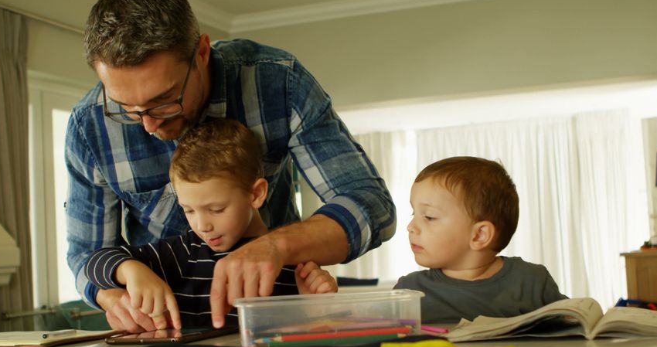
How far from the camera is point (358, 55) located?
18.9ft

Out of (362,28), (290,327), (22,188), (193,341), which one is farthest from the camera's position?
(362,28)

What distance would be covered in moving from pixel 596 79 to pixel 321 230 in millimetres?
4422

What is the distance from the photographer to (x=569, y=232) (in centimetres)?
787

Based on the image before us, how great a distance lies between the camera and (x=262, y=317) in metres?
0.75

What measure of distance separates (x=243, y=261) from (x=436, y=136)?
7.63m

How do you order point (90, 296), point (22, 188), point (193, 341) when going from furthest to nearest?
point (22, 188) → point (90, 296) → point (193, 341)

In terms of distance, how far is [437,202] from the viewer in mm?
1500

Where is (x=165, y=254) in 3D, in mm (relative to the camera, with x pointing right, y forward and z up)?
(-339, 1559, -169)

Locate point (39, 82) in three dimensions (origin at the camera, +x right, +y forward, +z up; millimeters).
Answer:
(-1661, 4306, 525)

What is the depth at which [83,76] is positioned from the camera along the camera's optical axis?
14.6ft

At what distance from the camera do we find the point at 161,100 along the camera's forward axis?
1357 millimetres

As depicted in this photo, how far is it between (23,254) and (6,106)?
77 centimetres

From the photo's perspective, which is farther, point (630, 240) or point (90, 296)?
point (630, 240)

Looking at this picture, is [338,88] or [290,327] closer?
[290,327]

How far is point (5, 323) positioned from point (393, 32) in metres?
3.41

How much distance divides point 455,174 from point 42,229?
10.9 feet

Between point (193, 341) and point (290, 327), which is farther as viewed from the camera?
point (193, 341)

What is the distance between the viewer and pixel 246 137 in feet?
4.91

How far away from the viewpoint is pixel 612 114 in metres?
7.95

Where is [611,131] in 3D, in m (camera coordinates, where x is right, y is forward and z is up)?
(2.94, 7.94, 0.43)

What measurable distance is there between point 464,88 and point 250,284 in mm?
4619

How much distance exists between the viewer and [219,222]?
4.82 ft
